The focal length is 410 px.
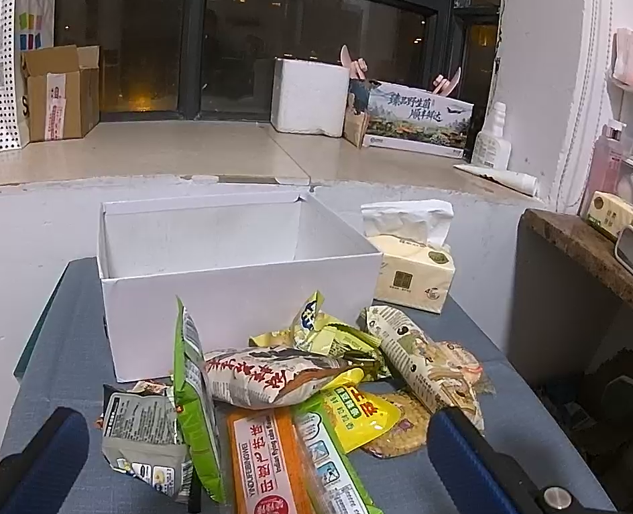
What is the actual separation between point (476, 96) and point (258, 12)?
2.081 feet

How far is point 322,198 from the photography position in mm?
648

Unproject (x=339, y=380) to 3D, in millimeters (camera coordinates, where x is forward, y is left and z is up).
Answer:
(381, -24, -117)

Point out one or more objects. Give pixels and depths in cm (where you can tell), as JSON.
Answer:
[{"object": "foam box", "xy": [309, 95], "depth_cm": 92.6}, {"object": "orange packet", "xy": [272, 487], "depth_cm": 26.3}, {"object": "open white box", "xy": [232, 263]}]

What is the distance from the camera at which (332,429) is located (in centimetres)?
31.7

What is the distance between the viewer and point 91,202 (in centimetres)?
53.6

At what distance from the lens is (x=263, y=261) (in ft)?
1.980

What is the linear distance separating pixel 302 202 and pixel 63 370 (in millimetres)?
390

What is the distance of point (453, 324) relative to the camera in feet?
1.830

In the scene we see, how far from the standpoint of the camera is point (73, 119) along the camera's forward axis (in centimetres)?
73.5

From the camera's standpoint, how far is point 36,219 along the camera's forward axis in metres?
0.517

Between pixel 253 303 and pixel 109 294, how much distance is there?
13.6 centimetres

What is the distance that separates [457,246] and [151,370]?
60.2cm

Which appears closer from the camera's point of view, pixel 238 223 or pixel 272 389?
pixel 272 389

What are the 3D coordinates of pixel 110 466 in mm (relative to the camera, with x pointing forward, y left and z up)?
(270, 162, -168)

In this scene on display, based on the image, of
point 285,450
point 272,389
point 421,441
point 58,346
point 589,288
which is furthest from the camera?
point 589,288

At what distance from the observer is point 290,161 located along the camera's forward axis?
2.353 ft

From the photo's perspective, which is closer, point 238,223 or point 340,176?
point 238,223
